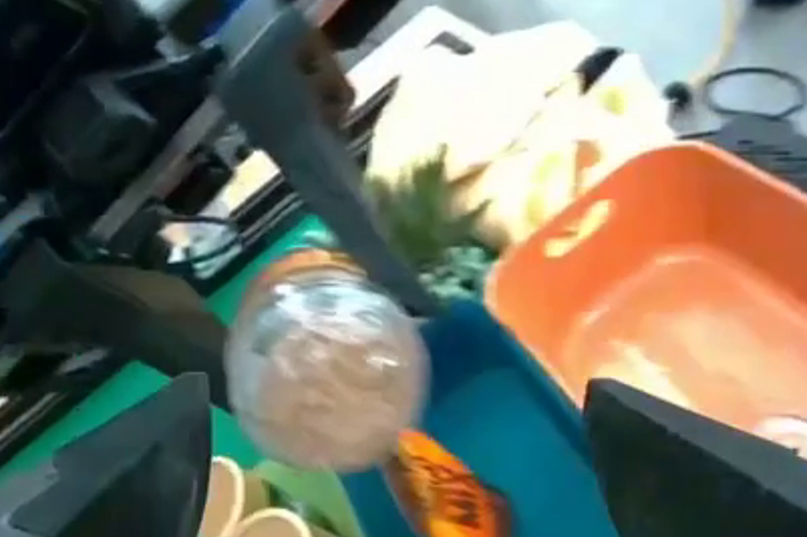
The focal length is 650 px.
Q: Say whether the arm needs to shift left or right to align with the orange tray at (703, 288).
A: Looks like right.
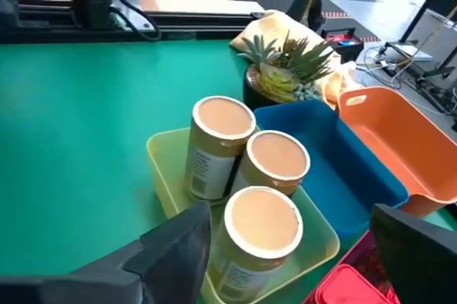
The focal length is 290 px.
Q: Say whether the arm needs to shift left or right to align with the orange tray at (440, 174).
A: Looks like right.
